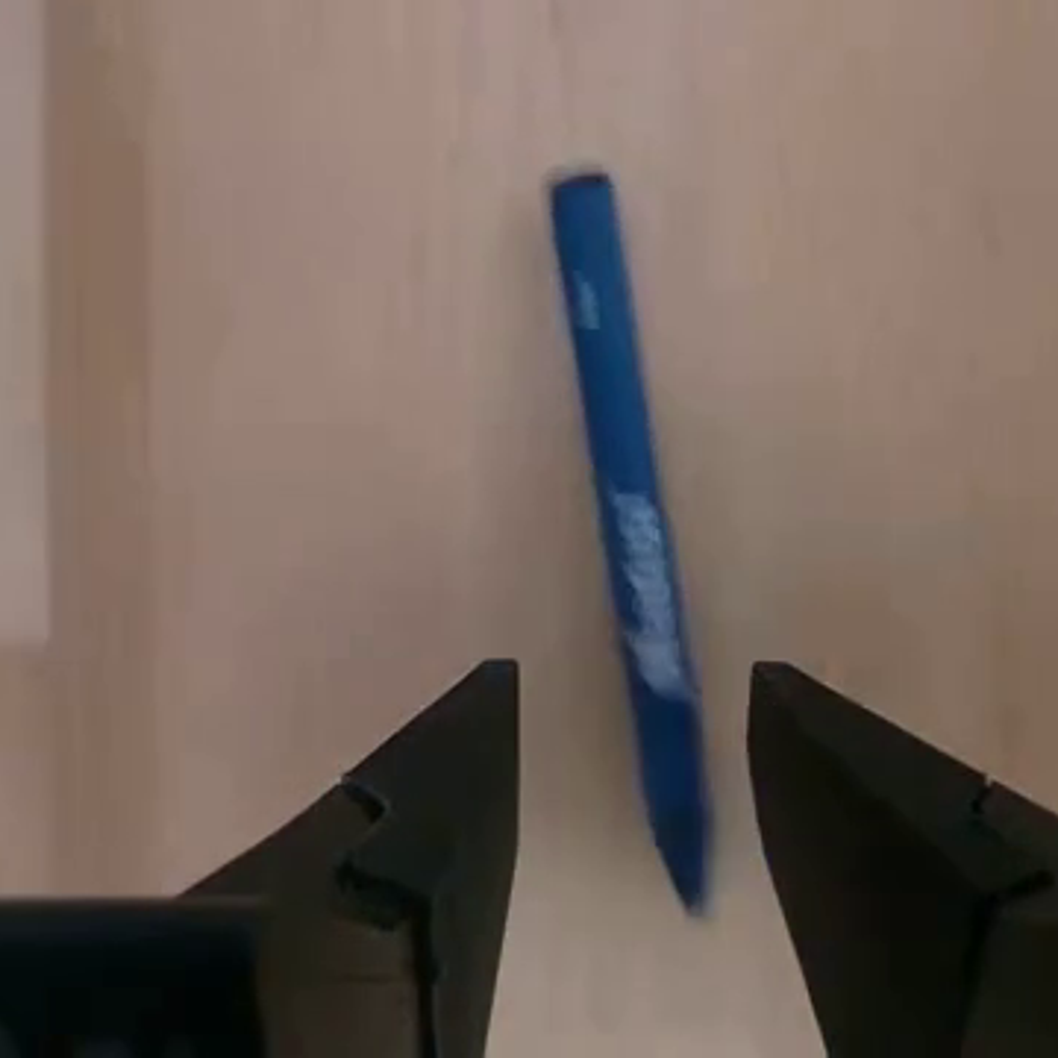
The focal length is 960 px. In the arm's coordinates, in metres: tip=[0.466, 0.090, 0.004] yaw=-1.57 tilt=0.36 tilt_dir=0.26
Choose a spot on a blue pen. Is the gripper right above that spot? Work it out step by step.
Blue pen: at (662, 686)
Going straight down, the gripper lands at: (646, 692)
Error right in the image ~ 0.002 m
Error up in the image ~ 0.001 m
Image right, in the arm's axes = (cos(yaw), sin(yaw)) = (cos(-1.57), sin(-1.57)) = (0.001, -1.000)
Image up, in the arm's axes = (-sin(yaw), cos(yaw)) = (1.000, 0.001)
Move = error right * image right + error up * image up = 0.002 * (0.001, -1.000) + 0.001 * (1.000, 0.001) = (0.001, -0.002) m
New position = tip + move = (0.466, 0.090) + (0.001, -0.002) = (0.467, 0.088) m
Distance to move = sqrt(0.001**2 + (-0.002)**2) = 0.002 m
Lined up (within 0.02 m)? 0.002 < 0.02, so yes
